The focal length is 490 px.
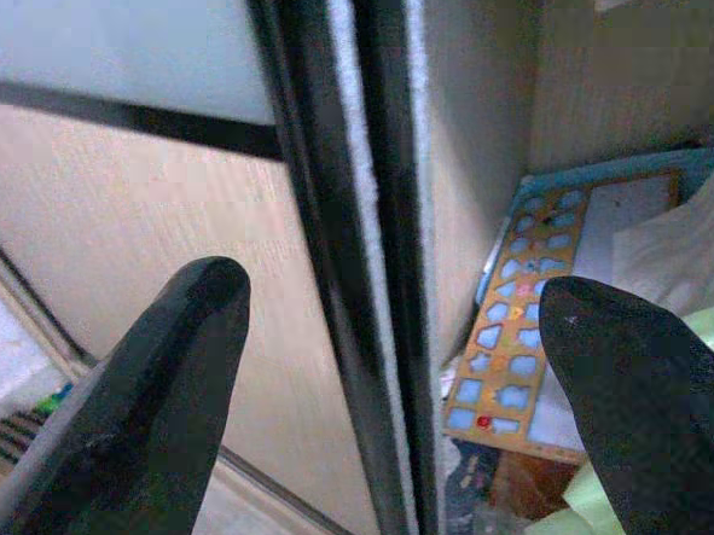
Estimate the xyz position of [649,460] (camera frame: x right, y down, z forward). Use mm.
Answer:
(41, 27, 68)

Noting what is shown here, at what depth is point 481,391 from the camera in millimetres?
495

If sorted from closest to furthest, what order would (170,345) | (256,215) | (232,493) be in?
(170,345) < (256,215) < (232,493)

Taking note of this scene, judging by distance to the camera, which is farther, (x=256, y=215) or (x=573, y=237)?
(x=573, y=237)

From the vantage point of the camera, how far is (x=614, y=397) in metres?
0.08

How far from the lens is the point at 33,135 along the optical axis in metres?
0.40

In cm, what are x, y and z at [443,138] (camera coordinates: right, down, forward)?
(7.4, -10.9, 41.3)

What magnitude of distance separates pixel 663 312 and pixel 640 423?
0.060 ft

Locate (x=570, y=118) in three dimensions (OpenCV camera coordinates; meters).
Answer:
(0.271, -0.188, 0.612)

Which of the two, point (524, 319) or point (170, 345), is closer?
point (170, 345)

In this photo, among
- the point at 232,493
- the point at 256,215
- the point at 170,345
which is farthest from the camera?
the point at 232,493

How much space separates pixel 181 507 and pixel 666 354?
7.1cm

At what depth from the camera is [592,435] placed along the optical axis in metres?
0.08

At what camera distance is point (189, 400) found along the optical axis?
0.07 metres

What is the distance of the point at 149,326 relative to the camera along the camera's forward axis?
72mm

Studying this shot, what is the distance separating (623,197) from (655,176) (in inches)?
1.99

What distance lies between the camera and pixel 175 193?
31.3 cm

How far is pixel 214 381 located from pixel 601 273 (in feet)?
1.67

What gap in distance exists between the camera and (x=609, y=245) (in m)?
0.53

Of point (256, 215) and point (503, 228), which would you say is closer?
point (256, 215)

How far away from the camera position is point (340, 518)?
57.5cm

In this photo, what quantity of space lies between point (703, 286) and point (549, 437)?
0.18 meters

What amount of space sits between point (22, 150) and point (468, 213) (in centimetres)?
41.7
